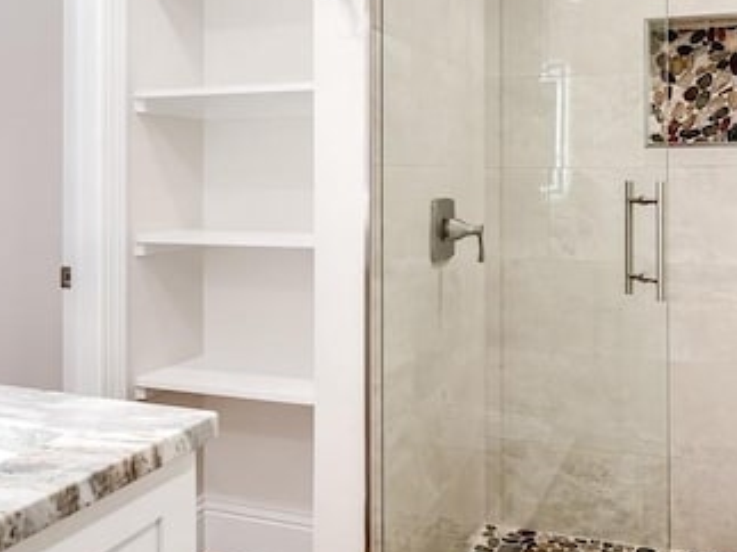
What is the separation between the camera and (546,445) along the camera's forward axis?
2.03m

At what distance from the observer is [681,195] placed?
219cm

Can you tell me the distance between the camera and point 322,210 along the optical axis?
1658 mm

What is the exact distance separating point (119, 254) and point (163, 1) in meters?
0.81

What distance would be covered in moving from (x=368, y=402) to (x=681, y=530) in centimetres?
132

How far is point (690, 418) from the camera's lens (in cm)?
228

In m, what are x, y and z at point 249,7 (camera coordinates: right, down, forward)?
(-0.39, -0.90, 2.33)

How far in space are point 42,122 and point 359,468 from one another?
6.11 ft

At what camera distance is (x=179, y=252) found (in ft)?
7.92

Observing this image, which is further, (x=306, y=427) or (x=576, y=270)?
(x=306, y=427)

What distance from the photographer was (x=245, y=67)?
7.78 feet

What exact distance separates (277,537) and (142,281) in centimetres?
93

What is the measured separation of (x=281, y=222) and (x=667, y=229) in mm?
1242

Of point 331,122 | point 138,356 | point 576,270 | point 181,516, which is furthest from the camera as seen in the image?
point 138,356

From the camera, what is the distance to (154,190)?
230 cm

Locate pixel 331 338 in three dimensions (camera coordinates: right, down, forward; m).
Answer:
(-0.08, 0.13, 1.67)

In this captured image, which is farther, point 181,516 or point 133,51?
point 133,51

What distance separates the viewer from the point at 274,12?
7.50ft

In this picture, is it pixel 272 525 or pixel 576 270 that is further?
pixel 272 525

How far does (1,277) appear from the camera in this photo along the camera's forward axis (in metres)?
2.85

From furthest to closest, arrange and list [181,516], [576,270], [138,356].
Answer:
[138,356] > [576,270] > [181,516]

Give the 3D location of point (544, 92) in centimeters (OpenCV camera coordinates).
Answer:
(48, -50, 184)

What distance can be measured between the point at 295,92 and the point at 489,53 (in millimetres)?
546
